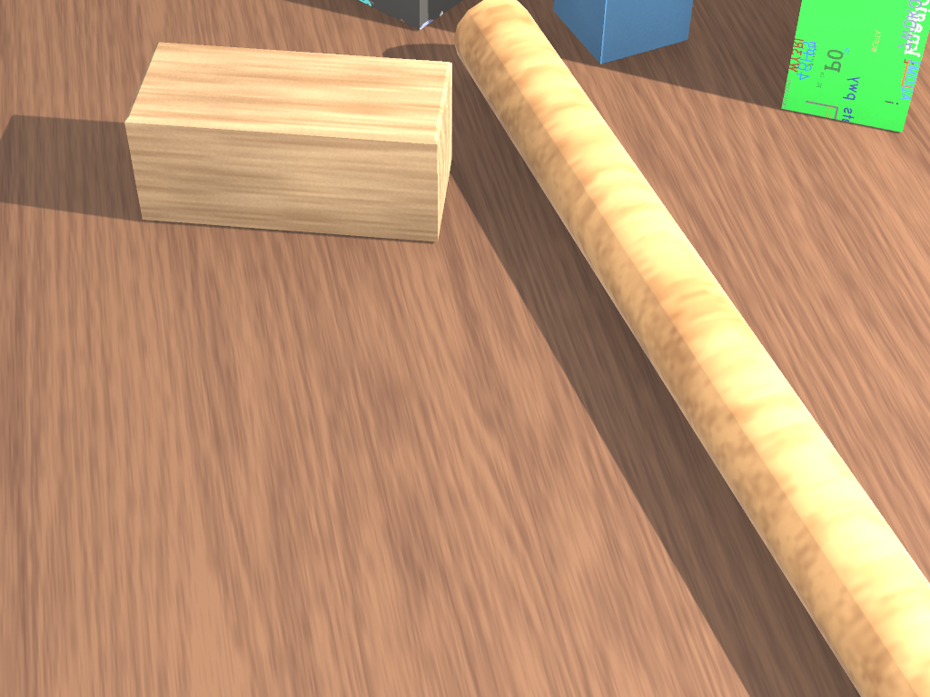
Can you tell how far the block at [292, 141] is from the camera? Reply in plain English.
From the viewpoint of this photo, the block at [292, 141] is 41.4 cm away.

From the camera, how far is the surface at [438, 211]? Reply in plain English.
The surface at [438, 211] lies at roughly 42.8 cm from the camera.

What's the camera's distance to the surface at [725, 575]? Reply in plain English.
The z-distance from the camera to the surface at [725, 575] is 35.9 cm.

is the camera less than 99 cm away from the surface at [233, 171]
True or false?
True

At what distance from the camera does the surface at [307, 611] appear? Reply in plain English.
The depth of the surface at [307, 611] is 35.1 cm.

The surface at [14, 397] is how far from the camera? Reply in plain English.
The surface at [14, 397] is at a depth of 39.5 cm.

